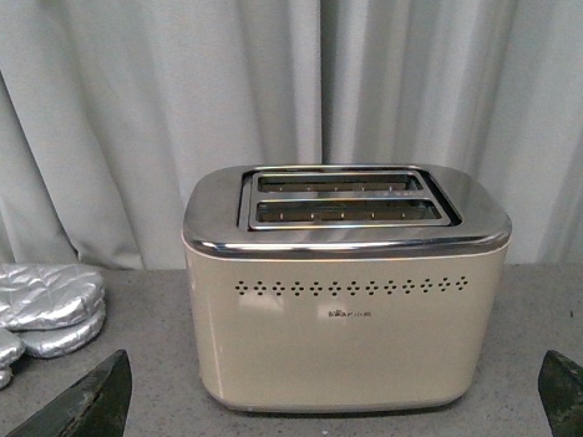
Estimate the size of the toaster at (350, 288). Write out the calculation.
True span ≈ 23.1 cm
Endpoints: (189, 288), (495, 288)
Apparent span = 495 - 189 = 306 px
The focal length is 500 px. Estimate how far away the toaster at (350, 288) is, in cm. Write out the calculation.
Distance from the camera = focal length × true span / apparent span = 500 × 23.1 / 306 = 37.7 cm
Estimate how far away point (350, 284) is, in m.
0.35
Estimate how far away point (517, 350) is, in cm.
51.1
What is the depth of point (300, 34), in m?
0.50
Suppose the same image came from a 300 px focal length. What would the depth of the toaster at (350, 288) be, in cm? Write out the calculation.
Distance from the camera = focal length × true span / apparent span = 300 × 23.1 / 306 = 22.6 cm
